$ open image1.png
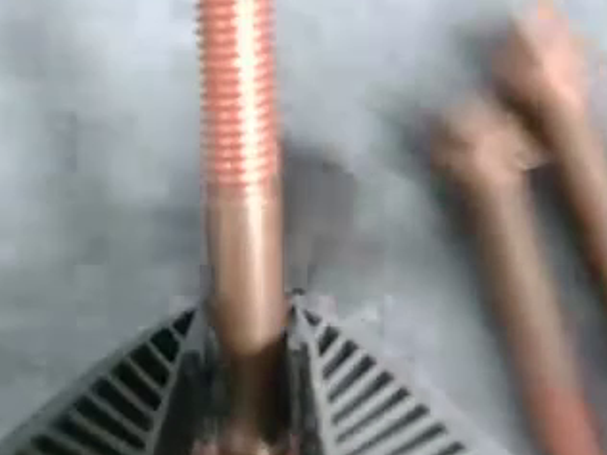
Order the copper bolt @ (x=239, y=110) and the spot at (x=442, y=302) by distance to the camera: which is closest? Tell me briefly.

Closer: the copper bolt @ (x=239, y=110)

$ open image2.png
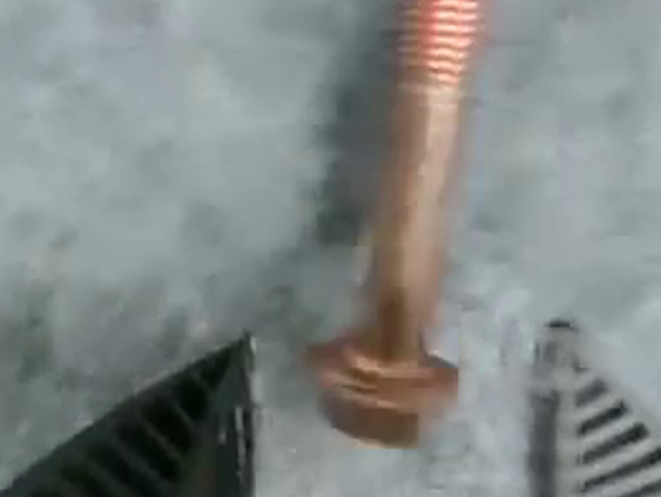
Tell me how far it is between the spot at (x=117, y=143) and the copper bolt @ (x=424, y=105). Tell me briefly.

About 4.4 cm.

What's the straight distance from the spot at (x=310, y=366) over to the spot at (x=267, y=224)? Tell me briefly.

Around 2.5 cm.

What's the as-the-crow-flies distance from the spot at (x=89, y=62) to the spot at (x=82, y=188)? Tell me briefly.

That's roughly 1.9 cm.

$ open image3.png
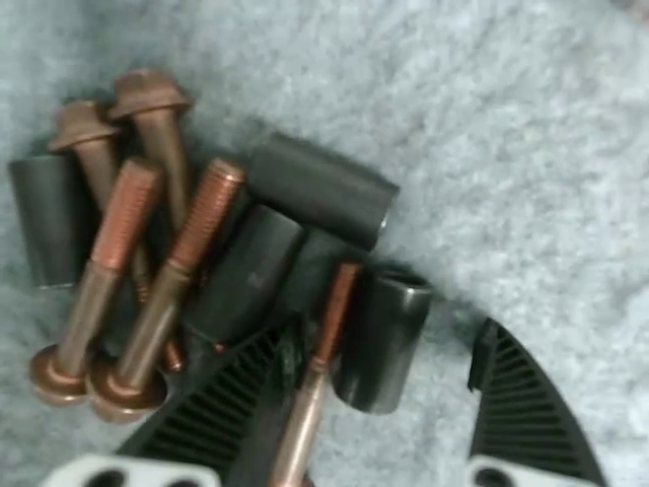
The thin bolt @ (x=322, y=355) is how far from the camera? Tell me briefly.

Its depth is about 11.7 cm.

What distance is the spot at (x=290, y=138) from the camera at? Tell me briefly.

Roughly 10.7 cm from the viewpoint.

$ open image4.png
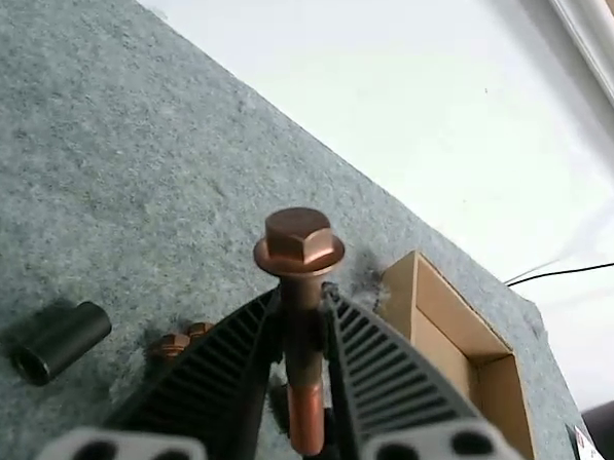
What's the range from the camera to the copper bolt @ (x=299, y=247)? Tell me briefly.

10.8 cm from the camera.

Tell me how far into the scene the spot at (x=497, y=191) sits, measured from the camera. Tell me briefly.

Close to 56.2 cm.

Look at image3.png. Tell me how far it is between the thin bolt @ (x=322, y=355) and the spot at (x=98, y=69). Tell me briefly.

Estimated: 9.3 cm.

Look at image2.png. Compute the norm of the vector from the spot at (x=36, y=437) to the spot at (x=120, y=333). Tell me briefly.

~2.5 cm

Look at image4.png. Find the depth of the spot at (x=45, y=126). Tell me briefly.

Estimated at 23.3 cm.

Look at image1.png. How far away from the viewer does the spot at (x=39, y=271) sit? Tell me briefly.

Somewhere near 14.2 cm.

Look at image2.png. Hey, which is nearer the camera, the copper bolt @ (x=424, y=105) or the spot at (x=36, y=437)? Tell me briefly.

The copper bolt @ (x=424, y=105) is closest.

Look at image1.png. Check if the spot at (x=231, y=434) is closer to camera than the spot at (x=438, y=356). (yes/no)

Yes

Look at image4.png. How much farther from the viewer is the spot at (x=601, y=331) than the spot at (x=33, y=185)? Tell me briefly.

Approximately 63.2 cm.

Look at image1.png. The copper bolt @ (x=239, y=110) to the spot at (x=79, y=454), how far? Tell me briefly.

4.7 cm or so.

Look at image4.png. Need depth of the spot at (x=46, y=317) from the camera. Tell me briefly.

Maybe 18.0 cm.

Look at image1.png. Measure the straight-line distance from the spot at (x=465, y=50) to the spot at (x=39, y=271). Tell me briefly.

Best guess: 8.0 cm.

